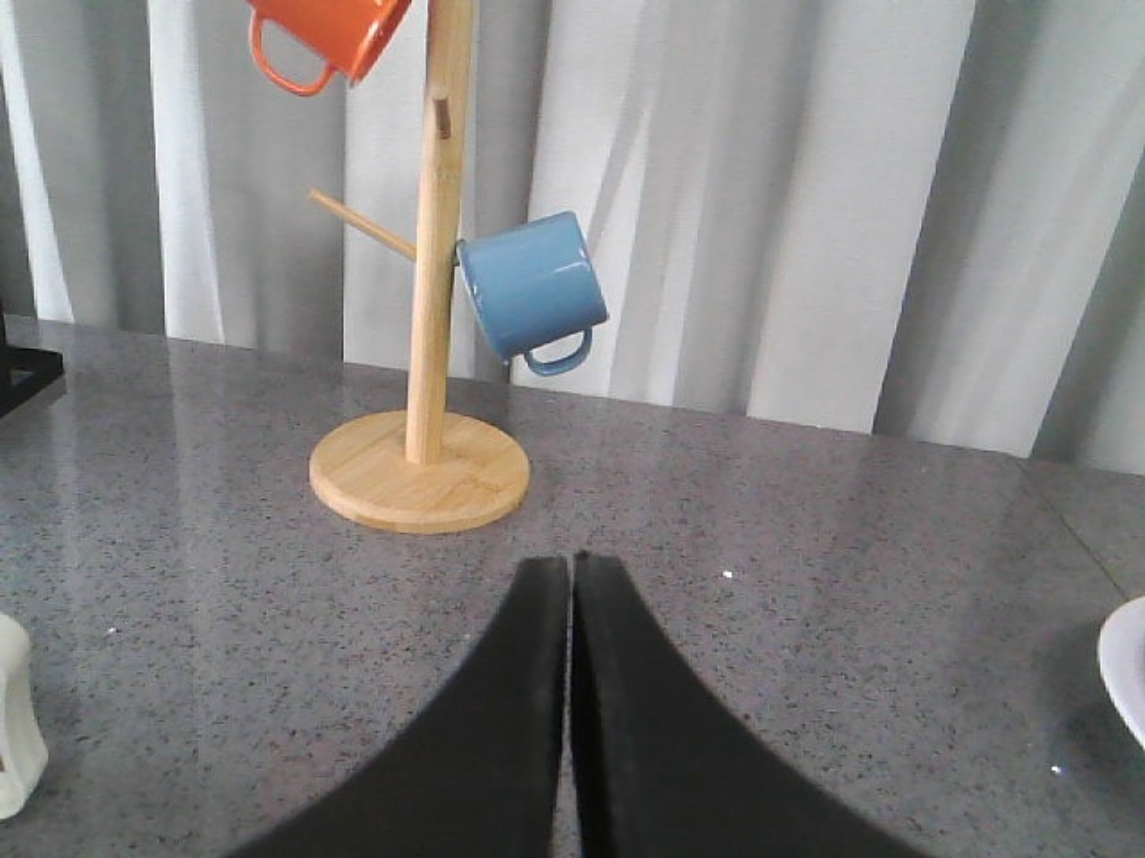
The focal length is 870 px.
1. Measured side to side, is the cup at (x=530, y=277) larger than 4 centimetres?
yes
